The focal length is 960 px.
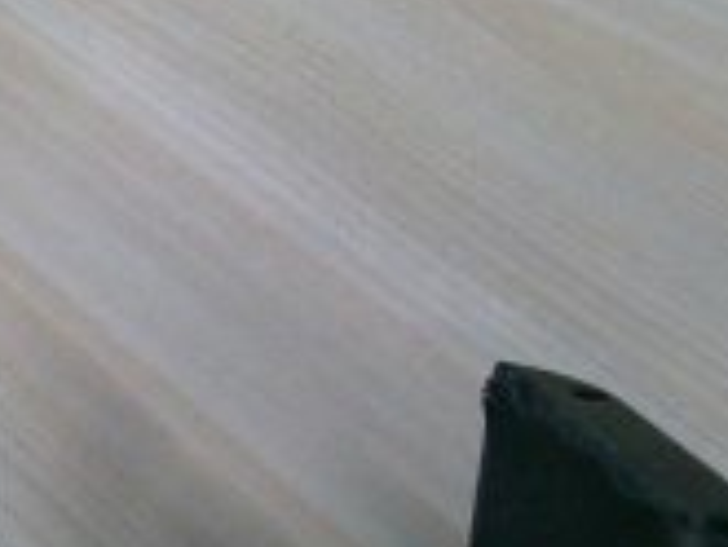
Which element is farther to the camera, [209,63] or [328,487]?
[209,63]

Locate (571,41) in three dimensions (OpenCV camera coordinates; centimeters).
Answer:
(3.0, -3.5, 16.0)

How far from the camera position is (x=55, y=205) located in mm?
144

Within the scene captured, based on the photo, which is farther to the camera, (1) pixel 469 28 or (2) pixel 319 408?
(1) pixel 469 28

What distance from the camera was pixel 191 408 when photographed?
0.131 metres

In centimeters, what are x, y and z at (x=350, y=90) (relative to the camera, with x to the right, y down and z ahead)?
(-0.3, -2.8, 15.6)

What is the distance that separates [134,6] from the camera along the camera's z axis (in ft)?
0.531

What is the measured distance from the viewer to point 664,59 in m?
0.159

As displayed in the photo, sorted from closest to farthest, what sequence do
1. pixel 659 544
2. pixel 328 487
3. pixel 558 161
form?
pixel 659 544 → pixel 328 487 → pixel 558 161

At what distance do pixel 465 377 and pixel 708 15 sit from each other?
70 millimetres

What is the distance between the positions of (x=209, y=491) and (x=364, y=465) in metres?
0.021

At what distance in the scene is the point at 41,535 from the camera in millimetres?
122

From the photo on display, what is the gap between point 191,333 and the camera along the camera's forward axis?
0.447 ft

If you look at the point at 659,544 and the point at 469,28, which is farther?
the point at 469,28

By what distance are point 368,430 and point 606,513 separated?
0.178 feet

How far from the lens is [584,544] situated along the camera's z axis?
0.083m

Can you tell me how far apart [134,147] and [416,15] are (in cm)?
5.0

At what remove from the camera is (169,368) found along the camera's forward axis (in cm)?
13.4

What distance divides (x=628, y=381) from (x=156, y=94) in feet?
0.268

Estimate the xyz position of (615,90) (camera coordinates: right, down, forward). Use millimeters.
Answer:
(35, -27, 157)

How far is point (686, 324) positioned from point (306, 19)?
0.073m

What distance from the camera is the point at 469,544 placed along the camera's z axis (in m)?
0.124

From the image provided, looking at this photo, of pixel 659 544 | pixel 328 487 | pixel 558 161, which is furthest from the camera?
pixel 558 161
